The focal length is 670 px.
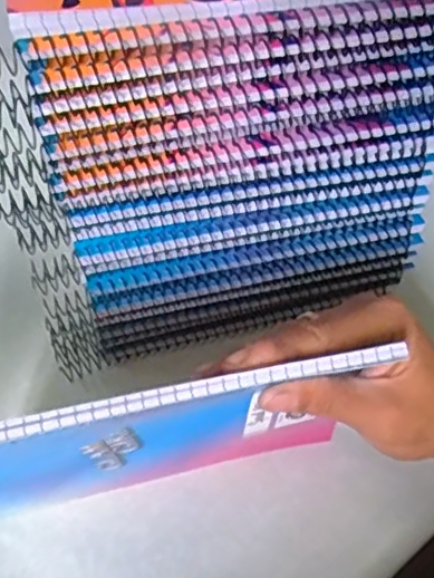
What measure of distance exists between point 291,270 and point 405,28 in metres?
0.154

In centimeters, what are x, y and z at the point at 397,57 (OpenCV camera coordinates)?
(7.8, -10.0, 28.7)

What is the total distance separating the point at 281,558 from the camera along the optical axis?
36.2 centimetres

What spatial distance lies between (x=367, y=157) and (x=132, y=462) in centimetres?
21.0

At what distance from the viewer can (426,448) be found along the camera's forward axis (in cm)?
30.6

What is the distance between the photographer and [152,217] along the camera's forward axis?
1.122ft

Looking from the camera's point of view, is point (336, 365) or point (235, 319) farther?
point (235, 319)

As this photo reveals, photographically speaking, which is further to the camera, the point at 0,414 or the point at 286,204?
the point at 0,414

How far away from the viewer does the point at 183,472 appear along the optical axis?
1.275 ft

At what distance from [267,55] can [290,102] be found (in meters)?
0.031

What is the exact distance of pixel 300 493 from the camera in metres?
0.379

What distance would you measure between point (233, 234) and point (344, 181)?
0.212 ft

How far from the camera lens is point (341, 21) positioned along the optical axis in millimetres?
261

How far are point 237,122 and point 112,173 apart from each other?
6.1 centimetres

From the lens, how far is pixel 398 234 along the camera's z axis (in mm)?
393

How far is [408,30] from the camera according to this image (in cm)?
27.5

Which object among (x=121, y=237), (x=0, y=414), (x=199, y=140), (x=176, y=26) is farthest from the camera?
(x=0, y=414)

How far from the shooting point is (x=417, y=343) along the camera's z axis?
0.296 meters

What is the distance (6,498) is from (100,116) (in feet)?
0.686

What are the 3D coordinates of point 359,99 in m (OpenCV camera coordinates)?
(0.065, -0.086, 0.303)

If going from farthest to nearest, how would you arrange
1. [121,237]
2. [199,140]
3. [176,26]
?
1. [121,237]
2. [199,140]
3. [176,26]

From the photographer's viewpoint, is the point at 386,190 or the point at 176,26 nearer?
the point at 176,26

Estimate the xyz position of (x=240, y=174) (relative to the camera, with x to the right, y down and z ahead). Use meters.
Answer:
(0.011, -0.056, 0.325)
